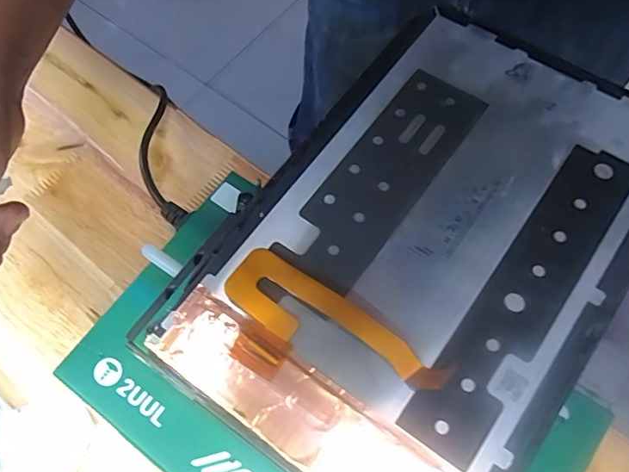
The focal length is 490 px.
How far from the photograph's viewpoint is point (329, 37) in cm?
57.1

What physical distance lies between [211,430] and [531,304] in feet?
0.490

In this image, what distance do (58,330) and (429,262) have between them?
259 mm

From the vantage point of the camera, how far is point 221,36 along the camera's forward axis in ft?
5.576

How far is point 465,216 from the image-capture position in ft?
0.753

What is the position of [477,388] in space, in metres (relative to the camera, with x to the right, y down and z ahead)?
(0.062, 0.060, 0.196)

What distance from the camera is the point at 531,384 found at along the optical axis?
19.8 cm

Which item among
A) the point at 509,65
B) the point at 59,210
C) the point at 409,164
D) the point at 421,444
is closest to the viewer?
the point at 421,444

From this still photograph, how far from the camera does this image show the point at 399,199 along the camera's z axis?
23.1cm

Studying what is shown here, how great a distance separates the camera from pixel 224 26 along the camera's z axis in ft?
5.587

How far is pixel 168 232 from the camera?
367 mm

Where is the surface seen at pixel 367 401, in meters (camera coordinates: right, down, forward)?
(0.020, 0.065, 0.189)

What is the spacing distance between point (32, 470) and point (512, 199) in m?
0.307

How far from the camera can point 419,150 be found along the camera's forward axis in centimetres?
24.5

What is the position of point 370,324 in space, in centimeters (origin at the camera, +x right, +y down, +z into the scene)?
(2.2, 3.7, 20.4)

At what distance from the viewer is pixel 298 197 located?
228 millimetres

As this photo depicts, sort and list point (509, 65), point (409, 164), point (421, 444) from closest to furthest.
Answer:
point (421, 444), point (409, 164), point (509, 65)

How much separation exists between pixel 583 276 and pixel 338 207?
0.345 feet

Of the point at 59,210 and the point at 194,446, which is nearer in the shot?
the point at 194,446

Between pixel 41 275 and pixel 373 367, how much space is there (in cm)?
26.8

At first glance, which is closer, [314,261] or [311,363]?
[311,363]

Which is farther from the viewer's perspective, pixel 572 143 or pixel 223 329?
pixel 572 143

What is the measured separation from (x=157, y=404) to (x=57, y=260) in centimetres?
18.3
